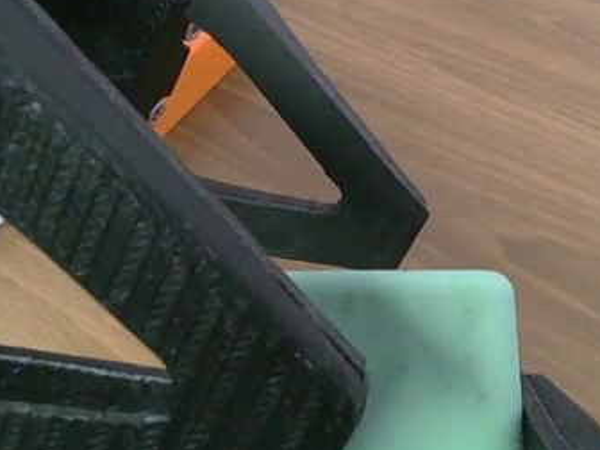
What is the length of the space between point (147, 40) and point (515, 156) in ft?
0.825

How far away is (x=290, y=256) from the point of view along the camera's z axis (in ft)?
0.429

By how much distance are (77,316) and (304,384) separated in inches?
9.80

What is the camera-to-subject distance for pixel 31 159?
54 mm

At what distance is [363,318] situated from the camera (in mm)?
77

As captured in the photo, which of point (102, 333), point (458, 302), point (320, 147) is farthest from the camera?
point (102, 333)

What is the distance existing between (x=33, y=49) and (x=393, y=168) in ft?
0.253

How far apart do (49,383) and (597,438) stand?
5.6 cm

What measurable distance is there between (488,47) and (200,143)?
0.173 meters

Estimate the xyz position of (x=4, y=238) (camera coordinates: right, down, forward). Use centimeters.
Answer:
(-12.9, 0.5, 31.5)

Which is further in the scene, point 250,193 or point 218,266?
point 250,193

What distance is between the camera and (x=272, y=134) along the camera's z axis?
350mm

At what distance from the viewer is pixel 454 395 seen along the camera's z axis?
0.076 metres

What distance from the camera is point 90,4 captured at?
0.127m

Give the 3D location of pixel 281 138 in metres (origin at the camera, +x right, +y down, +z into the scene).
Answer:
(-0.009, -0.043, 0.348)

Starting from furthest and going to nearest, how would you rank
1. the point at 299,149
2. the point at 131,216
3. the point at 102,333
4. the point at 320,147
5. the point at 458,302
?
the point at 299,149 → the point at 102,333 → the point at 320,147 → the point at 458,302 → the point at 131,216

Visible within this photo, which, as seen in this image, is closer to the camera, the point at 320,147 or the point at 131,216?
the point at 131,216

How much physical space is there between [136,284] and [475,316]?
0.038 meters

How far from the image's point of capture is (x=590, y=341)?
278mm

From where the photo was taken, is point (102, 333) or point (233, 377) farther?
point (102, 333)

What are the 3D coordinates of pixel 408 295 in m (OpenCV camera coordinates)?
(0.012, 0.008, 0.078)

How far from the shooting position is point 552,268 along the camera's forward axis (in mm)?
300

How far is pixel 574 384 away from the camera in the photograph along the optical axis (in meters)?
0.268
